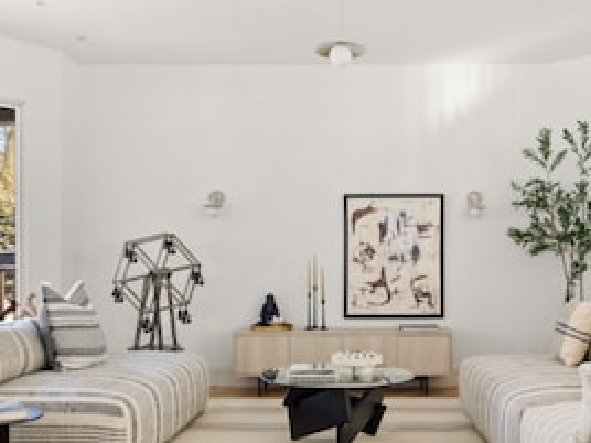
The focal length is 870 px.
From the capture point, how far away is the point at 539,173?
7.42 meters

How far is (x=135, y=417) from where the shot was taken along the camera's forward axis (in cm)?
417

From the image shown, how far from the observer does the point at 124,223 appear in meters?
7.72

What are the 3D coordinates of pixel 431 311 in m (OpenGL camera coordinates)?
(1.19, -0.79, -7.47)

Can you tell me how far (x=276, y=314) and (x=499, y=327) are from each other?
1939 millimetres

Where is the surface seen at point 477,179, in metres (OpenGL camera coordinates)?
(1.60, 0.36, -7.53)

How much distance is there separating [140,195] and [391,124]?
2.28m

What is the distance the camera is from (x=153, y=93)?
25.6ft

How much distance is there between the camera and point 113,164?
25.5ft

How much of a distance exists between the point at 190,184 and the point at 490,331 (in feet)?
9.59

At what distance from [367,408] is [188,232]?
3331mm

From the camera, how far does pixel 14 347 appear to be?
4747 millimetres

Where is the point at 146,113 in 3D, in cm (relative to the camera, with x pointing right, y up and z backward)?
(-129, 94, -780)

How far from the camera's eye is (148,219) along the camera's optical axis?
7.70 metres

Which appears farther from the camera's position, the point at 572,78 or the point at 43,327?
the point at 572,78

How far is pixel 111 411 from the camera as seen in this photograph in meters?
4.10

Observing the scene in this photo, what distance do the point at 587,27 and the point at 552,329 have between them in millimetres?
2546

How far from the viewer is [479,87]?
24.9 ft

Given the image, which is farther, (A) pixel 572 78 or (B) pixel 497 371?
(A) pixel 572 78

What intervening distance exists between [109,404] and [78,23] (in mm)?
3398

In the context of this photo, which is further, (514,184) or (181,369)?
(514,184)
